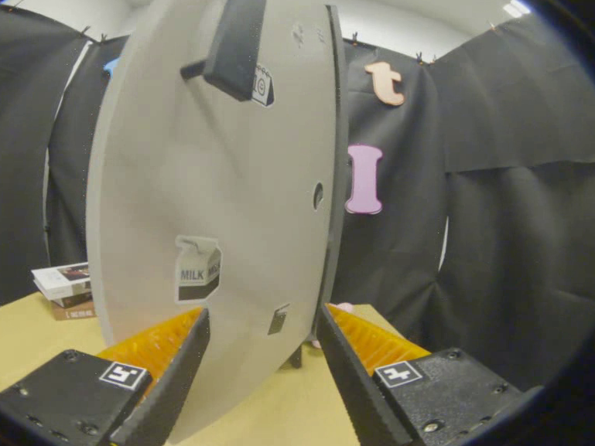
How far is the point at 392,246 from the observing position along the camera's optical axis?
971mm

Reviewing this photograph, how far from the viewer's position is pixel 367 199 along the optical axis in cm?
92.6

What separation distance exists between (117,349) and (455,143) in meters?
1.211

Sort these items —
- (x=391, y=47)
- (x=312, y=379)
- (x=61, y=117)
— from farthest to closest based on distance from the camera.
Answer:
(x=391, y=47), (x=61, y=117), (x=312, y=379)

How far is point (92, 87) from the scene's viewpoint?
0.653m

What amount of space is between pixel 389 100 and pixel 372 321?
0.992 meters

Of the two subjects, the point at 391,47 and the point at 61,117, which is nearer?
the point at 61,117

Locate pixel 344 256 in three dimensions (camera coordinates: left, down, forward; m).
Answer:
(-0.188, 0.150, 0.964)

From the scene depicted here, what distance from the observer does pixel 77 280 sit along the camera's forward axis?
460 mm

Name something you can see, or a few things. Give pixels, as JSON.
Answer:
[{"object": "light wooden tabletop", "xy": [265, 426]}, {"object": "dark bar handle", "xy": [237, 32]}, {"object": "milk carton sticker", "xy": [197, 269]}, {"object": "shoe cabinet door", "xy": [210, 185]}]

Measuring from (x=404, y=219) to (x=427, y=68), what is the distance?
2.996 ft

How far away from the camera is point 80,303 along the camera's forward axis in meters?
0.459

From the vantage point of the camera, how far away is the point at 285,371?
0.469 meters

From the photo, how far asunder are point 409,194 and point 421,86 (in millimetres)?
625

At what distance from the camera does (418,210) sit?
95.9 cm

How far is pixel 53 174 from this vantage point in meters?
0.659

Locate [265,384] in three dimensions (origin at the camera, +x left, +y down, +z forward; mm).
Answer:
(46, 388, 409)
